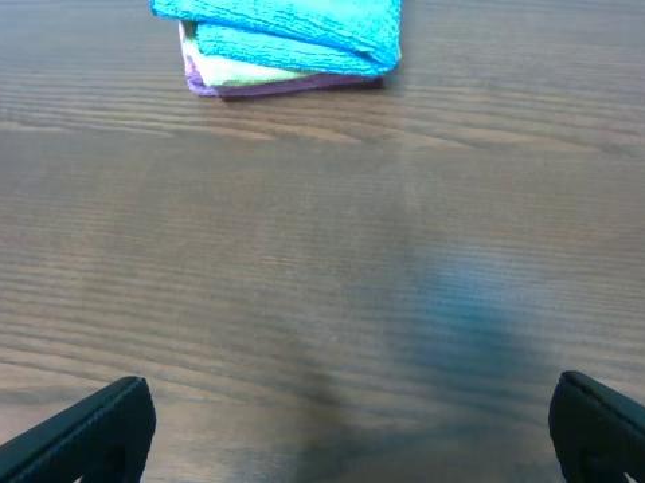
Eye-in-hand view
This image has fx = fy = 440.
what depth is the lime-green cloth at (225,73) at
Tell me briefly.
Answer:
Depth: 294 mm.
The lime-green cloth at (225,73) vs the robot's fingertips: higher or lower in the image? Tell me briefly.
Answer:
The lime-green cloth at (225,73) is higher in the image.
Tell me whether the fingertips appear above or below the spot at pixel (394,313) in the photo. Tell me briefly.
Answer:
The fingertips appear below the spot at pixel (394,313) in the photo.
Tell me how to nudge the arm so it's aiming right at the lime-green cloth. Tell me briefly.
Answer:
About 80 mm left and 46 mm up.
